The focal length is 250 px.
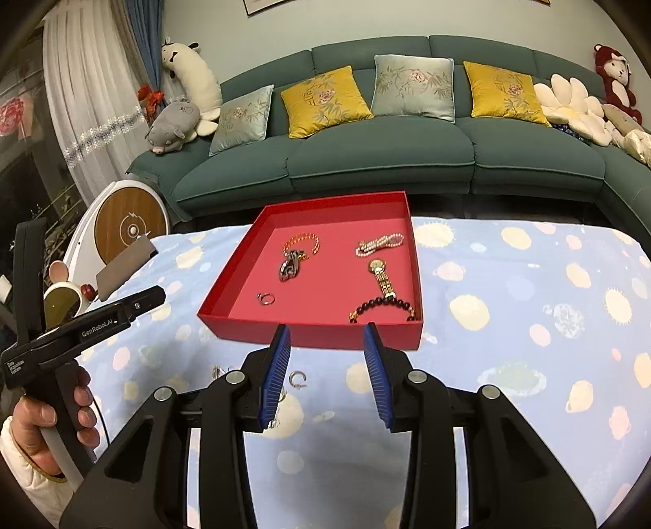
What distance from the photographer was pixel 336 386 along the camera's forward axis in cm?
21.5

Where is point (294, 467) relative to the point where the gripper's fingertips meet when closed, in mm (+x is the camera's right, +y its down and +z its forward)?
(-28, 137, 30)

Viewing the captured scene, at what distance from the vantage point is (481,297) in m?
0.243

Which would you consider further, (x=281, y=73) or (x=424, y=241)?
(x=281, y=73)

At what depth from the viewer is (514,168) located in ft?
2.092

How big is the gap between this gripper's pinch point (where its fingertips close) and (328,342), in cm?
11.2

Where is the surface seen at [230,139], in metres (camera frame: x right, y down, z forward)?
(-0.539, -0.704, 1.225)

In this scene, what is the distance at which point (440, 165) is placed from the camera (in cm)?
74.3

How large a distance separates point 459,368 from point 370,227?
256mm

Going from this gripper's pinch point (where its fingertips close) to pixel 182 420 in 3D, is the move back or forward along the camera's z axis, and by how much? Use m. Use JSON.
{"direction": "back", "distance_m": 0.071}

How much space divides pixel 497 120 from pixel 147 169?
69.75 inches

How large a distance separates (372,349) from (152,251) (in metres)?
0.614

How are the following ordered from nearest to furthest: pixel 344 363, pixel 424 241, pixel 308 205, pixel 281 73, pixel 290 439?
1. pixel 290 439
2. pixel 344 363
3. pixel 424 241
4. pixel 308 205
5. pixel 281 73

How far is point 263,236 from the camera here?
411 mm

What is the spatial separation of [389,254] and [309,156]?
0.701m

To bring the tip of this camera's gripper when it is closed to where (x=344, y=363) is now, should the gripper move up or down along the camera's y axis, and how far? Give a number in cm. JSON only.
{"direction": "down", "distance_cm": 6.1}

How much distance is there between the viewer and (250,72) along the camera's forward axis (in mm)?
1257

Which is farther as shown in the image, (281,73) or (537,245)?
(281,73)

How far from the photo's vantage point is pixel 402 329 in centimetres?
20.0

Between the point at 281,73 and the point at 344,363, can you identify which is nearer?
the point at 344,363

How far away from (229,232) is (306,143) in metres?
0.655

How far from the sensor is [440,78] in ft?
2.795

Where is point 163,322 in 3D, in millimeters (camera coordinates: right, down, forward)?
(-260, 95, 332)

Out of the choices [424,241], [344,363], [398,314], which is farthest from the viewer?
[424,241]

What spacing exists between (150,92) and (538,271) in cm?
214.2

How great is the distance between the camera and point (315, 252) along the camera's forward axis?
14.65 inches

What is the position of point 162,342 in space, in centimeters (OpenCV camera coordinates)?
(-24.1, 11.6, 30.1)
